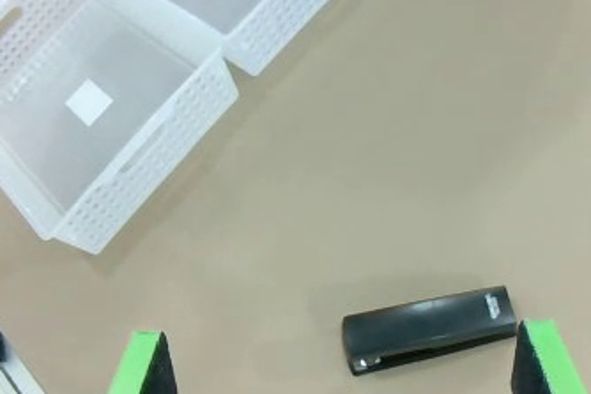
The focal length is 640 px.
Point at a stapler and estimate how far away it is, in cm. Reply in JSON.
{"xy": [430, 331], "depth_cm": 40.1}
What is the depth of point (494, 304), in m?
0.405
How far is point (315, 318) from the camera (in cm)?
46.6
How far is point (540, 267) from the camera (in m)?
0.442
